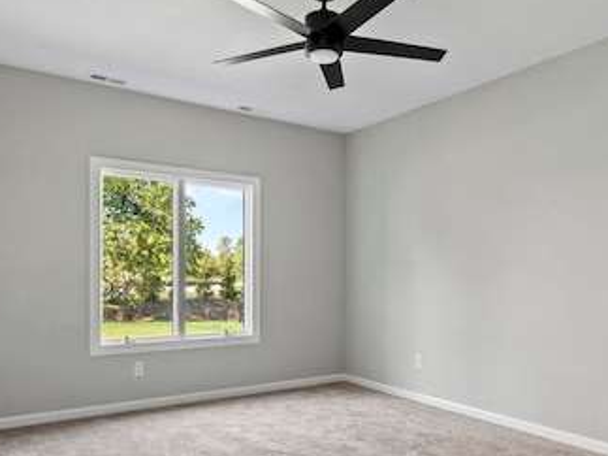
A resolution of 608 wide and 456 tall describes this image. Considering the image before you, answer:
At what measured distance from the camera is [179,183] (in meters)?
5.22

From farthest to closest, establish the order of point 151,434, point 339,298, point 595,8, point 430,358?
point 339,298, point 430,358, point 151,434, point 595,8

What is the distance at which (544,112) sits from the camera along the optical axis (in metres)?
4.10

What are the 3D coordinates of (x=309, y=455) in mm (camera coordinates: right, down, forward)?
(40, 1481, 3511)

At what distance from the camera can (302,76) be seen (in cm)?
446

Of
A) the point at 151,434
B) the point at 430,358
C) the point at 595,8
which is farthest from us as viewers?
the point at 430,358

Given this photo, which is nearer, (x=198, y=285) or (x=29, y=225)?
(x=29, y=225)

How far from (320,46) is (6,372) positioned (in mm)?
3370

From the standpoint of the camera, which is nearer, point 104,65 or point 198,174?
point 104,65

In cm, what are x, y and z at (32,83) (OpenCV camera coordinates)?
(-211, -111, 454)

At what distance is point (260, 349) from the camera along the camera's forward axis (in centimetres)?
545

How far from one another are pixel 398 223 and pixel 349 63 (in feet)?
5.78

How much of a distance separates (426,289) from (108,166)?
117 inches

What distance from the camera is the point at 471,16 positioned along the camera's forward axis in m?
3.44

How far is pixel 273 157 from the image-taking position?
5.69m

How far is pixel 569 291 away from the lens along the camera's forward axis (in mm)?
3814

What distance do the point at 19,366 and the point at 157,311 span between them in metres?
1.16

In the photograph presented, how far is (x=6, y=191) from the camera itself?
14.4ft

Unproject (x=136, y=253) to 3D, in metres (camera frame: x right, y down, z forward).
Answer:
(-1.47, 0.24, 4.98)

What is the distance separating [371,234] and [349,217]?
42cm

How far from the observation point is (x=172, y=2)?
338 cm

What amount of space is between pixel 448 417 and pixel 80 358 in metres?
3.06

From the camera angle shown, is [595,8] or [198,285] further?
[198,285]
